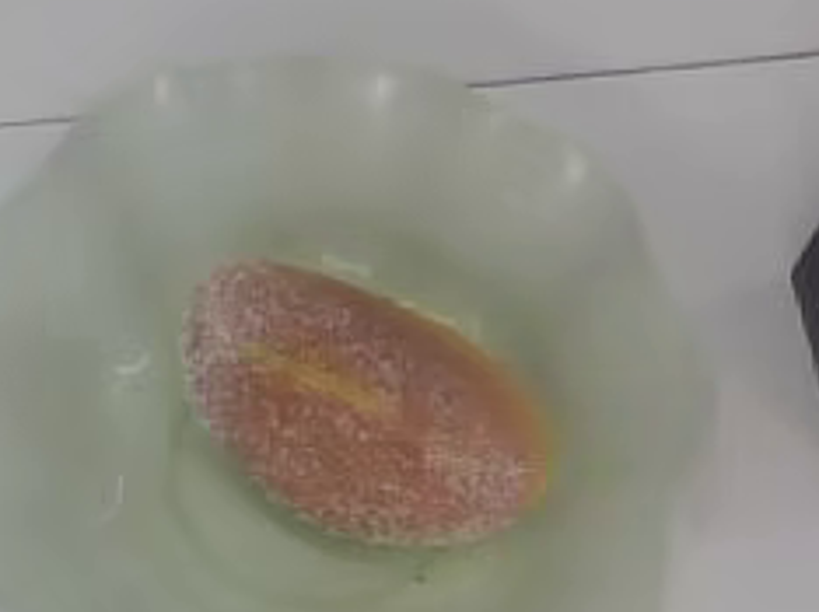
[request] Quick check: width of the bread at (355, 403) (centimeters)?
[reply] 6.5cm
